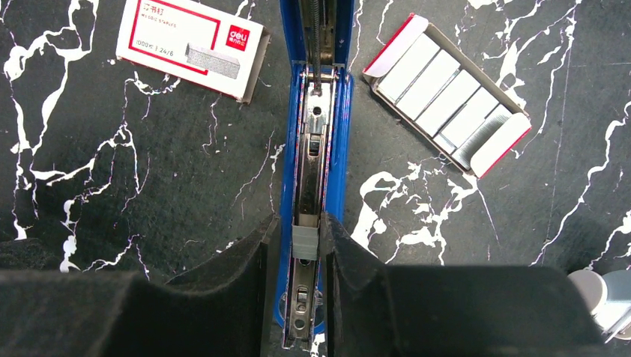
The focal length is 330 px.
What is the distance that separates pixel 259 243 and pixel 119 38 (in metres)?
0.131

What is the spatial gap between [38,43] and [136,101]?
0.062 m

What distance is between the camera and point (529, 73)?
16.3 centimetres

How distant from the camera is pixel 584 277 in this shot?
16.6 centimetres

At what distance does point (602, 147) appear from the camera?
166mm

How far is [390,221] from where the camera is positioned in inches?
7.19

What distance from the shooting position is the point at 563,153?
0.168 metres

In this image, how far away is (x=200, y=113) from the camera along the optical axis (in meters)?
0.180

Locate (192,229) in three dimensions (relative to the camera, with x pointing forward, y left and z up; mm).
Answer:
(193, 74, -30)

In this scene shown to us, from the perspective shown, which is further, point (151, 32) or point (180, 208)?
point (180, 208)

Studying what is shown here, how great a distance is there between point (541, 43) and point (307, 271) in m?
0.161

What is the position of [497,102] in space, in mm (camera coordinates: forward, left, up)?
(161, -91, 38)

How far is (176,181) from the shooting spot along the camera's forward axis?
0.189 m

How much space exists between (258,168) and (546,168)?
0.155 metres

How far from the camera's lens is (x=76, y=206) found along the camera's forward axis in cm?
19.7

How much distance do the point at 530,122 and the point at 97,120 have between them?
0.237 m

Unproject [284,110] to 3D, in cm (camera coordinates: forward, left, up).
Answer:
(17.6, 1.7, 3.7)

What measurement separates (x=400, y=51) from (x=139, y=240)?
0.599 feet

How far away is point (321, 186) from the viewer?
0.152 m

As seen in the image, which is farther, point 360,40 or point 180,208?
point 180,208
